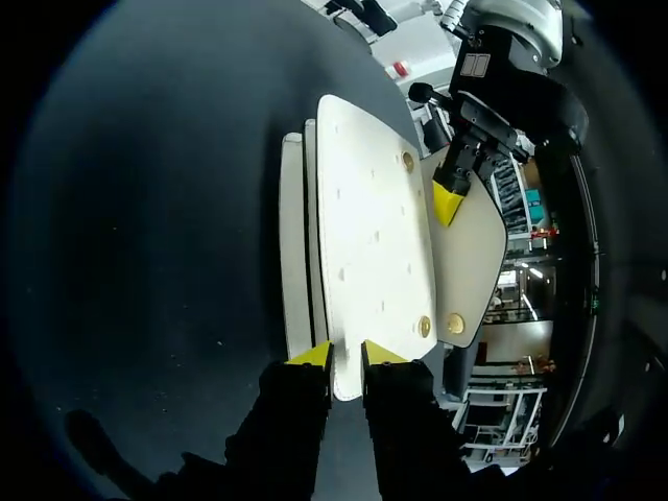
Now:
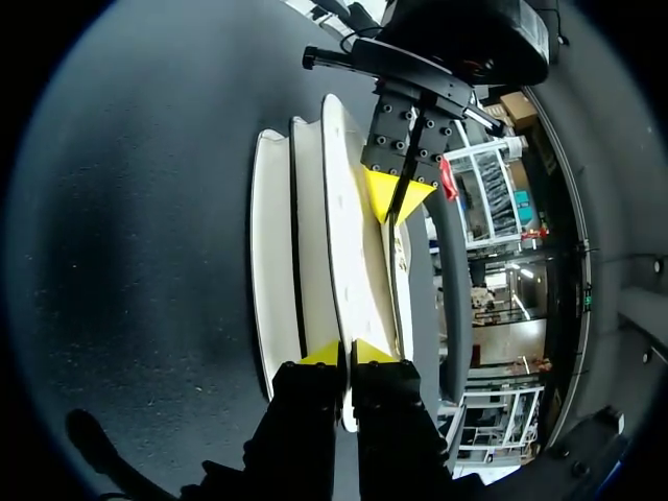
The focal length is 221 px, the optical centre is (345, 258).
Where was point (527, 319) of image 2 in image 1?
[535, 320]
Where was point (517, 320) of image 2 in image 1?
[524, 320]
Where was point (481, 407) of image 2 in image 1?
[484, 405]
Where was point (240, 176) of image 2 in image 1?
[265, 163]
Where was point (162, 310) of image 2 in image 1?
[193, 273]
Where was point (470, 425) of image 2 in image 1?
[472, 422]
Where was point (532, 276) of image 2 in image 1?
[542, 276]
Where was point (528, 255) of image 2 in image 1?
[538, 254]
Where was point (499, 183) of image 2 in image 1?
[511, 180]
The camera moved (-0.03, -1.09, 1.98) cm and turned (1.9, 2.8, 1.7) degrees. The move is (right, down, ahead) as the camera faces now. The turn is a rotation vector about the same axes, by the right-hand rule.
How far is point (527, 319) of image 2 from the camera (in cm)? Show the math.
In image 1: (535, 320)
Lens distortion: too large to triangulate
Estimated depth ≈ 340.6 cm
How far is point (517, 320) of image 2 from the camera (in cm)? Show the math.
In image 1: (524, 320)
Lens distortion: too large to triangulate
Estimated depth ≈ 356.1 cm
